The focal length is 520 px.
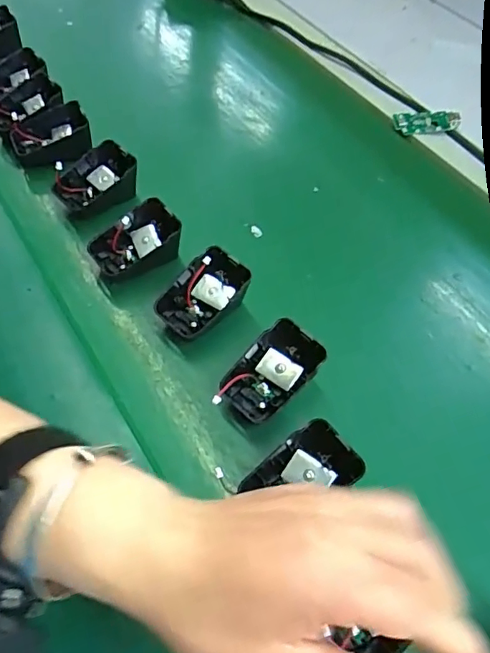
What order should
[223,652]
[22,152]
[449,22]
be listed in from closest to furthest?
1. [223,652]
2. [22,152]
3. [449,22]

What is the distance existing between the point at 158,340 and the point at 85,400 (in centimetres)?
7.2

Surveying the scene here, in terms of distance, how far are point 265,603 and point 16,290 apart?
30.6 centimetres

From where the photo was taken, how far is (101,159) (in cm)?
45.1

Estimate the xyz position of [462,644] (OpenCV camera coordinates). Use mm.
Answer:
(73, 106, 173)

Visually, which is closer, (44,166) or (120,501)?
(120,501)

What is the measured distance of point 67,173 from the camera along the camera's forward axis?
45.6 cm

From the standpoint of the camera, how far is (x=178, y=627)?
0.575ft

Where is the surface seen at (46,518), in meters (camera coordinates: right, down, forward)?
(-0.076, 0.073, 0.198)

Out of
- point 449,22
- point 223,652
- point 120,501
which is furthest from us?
point 449,22

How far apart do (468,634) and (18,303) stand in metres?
0.34

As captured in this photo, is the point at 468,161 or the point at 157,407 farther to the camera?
the point at 468,161

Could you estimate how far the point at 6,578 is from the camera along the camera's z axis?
212 millimetres

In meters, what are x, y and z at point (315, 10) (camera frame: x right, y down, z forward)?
(0.102, -0.456, 0.748)

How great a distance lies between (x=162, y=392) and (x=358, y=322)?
63.2cm

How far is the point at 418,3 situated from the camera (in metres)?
0.76

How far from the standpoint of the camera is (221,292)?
39.1cm

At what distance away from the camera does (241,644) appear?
171 millimetres

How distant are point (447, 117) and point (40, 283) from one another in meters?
0.45

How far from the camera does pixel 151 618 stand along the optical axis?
180 millimetres

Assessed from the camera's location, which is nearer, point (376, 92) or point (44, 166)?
point (44, 166)

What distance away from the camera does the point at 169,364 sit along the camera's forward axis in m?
0.37

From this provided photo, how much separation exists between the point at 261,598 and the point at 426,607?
56 millimetres
